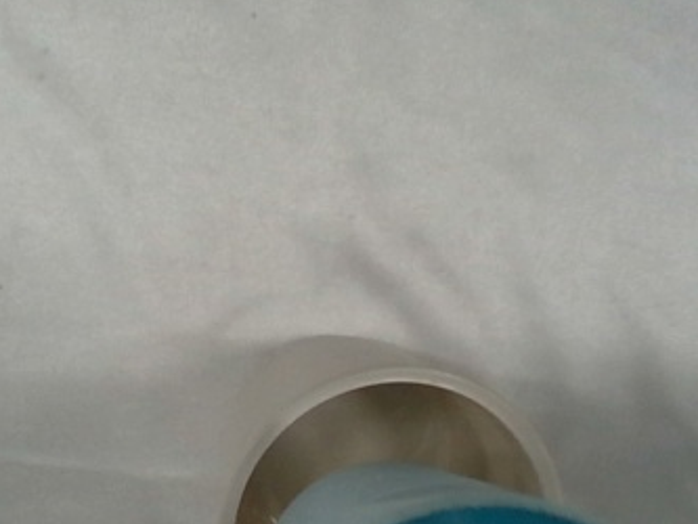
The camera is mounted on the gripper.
The distance from the camera to the surface at (84, 365) is 275 millimeters.
From the viewpoint of this photo, the surface at (271, 239) is 285 millimeters away.
Looking through the camera, the surface at (428, 487) is about 214 millimeters away.
The camera depth at the surface at (143, 290) is 278 millimeters.
Measured from the camera, the surface at (91, 34) is 271 millimeters away.
The distance from the camera to the surface at (317, 491) is 223 millimeters.
The camera is separated from the surface at (114, 252) by 275 millimeters.
The surface at (84, 365) lies at a distance from the surface at (428, 487) of about 131 millimeters.
